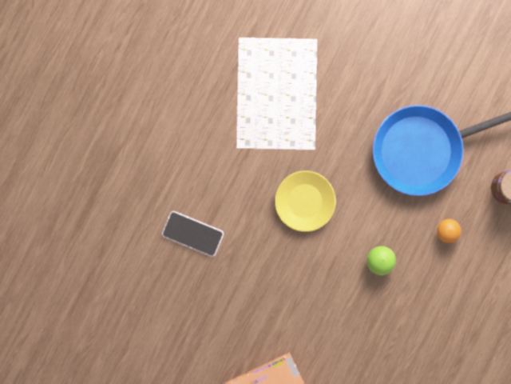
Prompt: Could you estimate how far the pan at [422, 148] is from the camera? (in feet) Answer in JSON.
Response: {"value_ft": 10.9}

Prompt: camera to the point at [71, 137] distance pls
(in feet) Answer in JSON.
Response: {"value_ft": 10.9}

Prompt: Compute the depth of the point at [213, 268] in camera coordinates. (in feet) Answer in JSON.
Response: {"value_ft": 10.8}

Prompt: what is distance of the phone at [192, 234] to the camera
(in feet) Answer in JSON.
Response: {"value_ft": 10.8}

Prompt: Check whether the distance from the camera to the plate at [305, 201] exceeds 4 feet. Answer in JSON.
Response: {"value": true}

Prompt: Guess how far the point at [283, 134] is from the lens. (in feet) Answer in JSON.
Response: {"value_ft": 10.9}

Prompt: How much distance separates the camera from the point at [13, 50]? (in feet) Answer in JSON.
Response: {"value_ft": 10.9}

